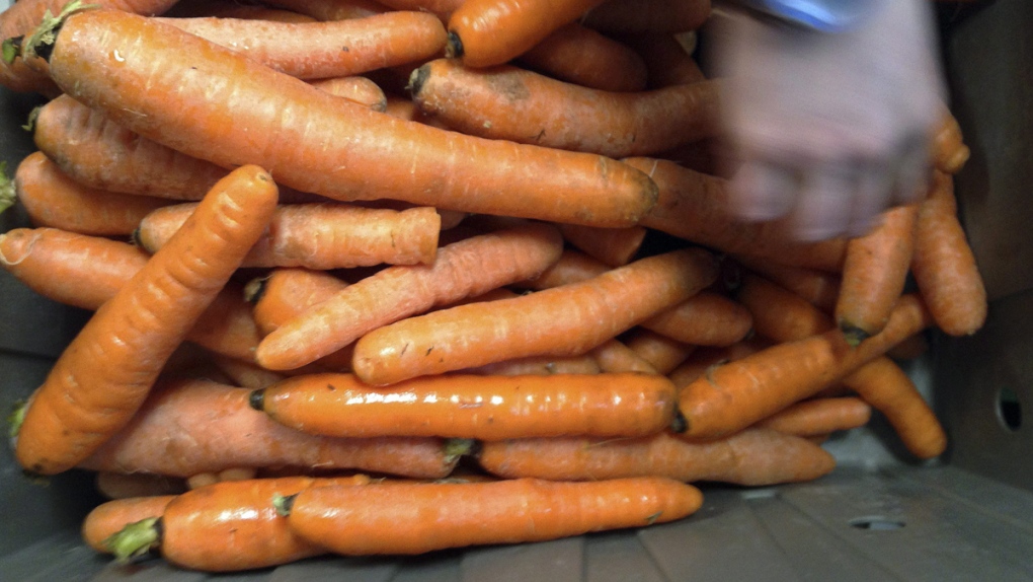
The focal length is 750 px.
The distance between the lens and the surface at (744,452) is 381 mm.
The carrot seen at (321,129) sits 305 mm from the camera.
Measured in 3D, the distance from the surface at (974,455) to the carrot seen at (321,129) is 376 mm.
The Euclidean distance from the surface at (744,452) to the surface at (147,288) measures 287 mm.
